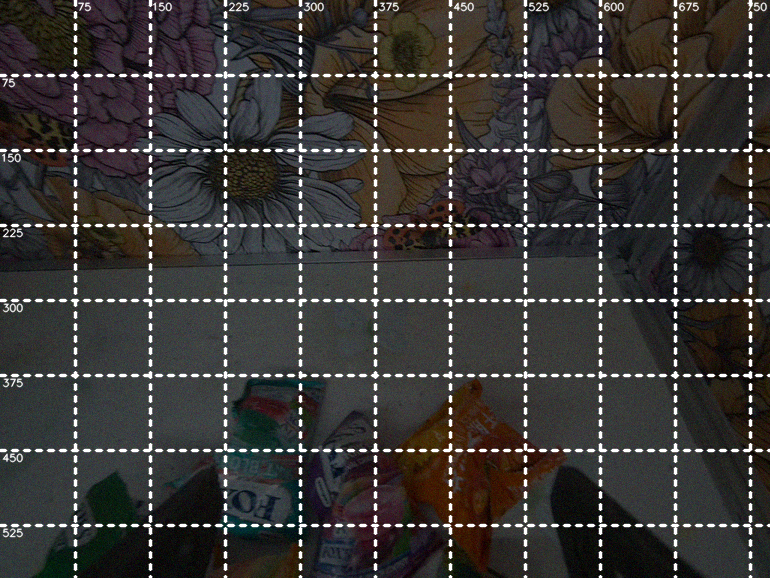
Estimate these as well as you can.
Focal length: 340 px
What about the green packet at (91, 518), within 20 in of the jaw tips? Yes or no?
yes
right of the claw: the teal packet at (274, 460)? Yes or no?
no
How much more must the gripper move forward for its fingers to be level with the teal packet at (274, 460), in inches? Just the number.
5.8
